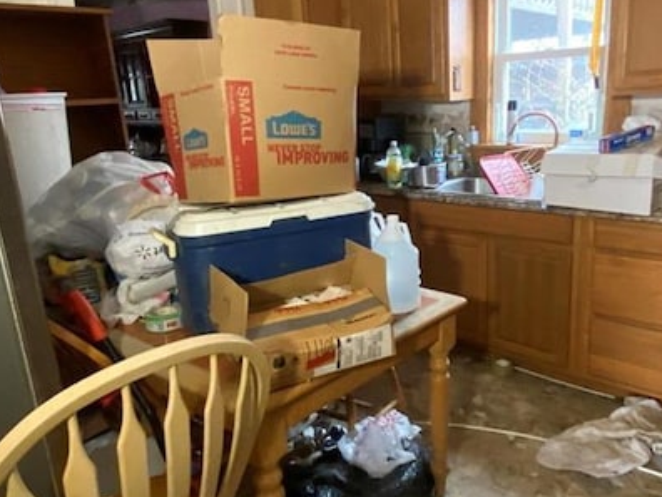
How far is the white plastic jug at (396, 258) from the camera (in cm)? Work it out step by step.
Opposite edges: (375, 212), (406, 314)
True span: about 30.5 cm
Apparent span = sqrt((406 - 375)^2 + (314 - 212)^2) = 107 px
Focal length: about 570 px
Distance from the camera = focal length * true span / apparent span = 570 * 30.5 / 107 = 162.5 cm
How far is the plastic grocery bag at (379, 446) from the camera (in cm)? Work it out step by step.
Opposite edges: (345, 462), (417, 425)
True span: about 25.4 cm
Apparent span = sqrt((417 - 345)^2 + (462 - 425)^2) = 81 px
Distance from the camera = focal length * true span / apparent span = 570 * 25.4 / 81 = 178.7 cm
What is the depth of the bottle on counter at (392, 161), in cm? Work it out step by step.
Opposite edges: (392, 140), (392, 188)
True span: about 25.4 cm
Apparent span = 188 - 140 = 48 px
Distance from the camera = focal length * true span / apparent span = 570 * 25.4 / 48 = 301.6 cm
